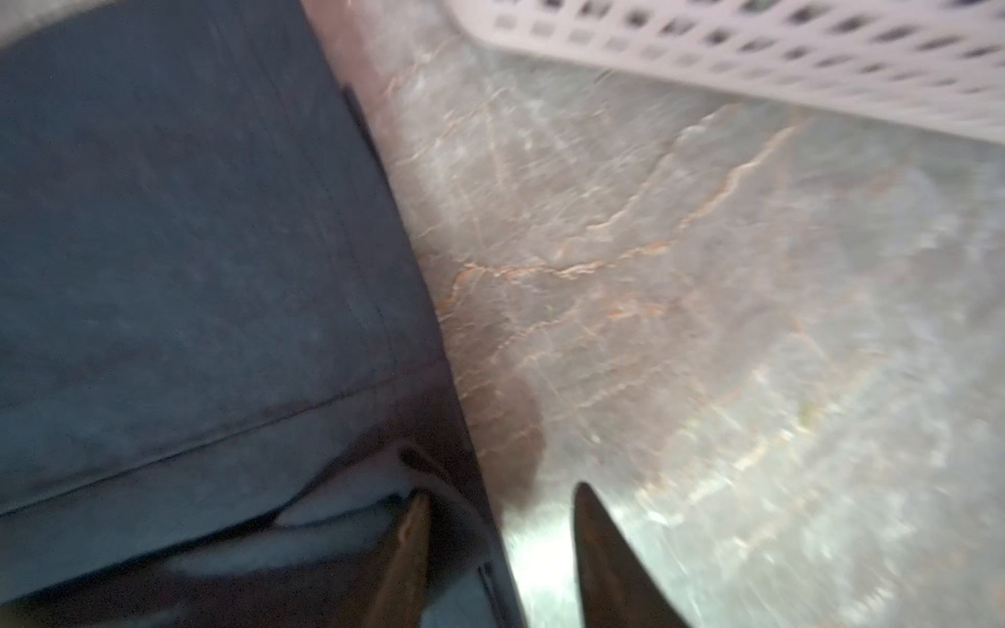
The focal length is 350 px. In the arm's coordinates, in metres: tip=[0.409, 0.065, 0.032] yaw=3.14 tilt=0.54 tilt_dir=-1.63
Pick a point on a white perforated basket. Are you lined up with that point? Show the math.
White perforated basket: pixel (905, 62)
Going straight down, the gripper lands at: (490, 479)
Error right in the image ≈ 0.098 m
Error up in the image ≈ 0.103 m
Image right, in the arm's axes = (cos(yaw), sin(yaw)) = (cos(3.14), sin(3.14)) = (-1.000, 0.002)
Image up, in the arm's axes = (-sin(yaw), cos(yaw)) = (-0.002, -1.000)
Move = error right × image right + error up × image up = 0.098 × (-1.000, 0.002) + 0.103 × (-0.002, -1.000) = (-0.098, -0.103) m
Goal = tip + move = (0.409, 0.065) + (-0.098, -0.103) = (0.311, -0.038) m
Length of the move = √((-0.098)² + (-0.103)²) = 0.142 m
Lined up (within 0.02 m)? 0.142 ≥ 0.02, so no
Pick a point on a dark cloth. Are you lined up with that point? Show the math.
Dark cloth: pixel (232, 417)
Going straight down, the gripper lands at: (490, 479)
Error right in the image ≈ -0.072 m
Error up in the image ≈ 0.022 m
Image right, in the arm's axes = (cos(yaw), sin(yaw)) = (cos(3.14), sin(3.14)) = (-1.000, 0.002)
Image up, in the arm's axes = (-sin(yaw), cos(yaw)) = (-0.002, -1.000)
Move = error right × image right + error up × image up = -0.072 × (-1.000, 0.002) + 0.022 × (-0.002, -1.000) = (0.072, -0.022) m
Goal = tip + move = (0.409, 0.065) + (0.072, -0.022) = (0.481, 0.043) m
Length of the move = √(0.072² + (-0.022)²) = 0.075 m
Lined up (within 0.02 m)? 0.075 ≥ 0.02, so no
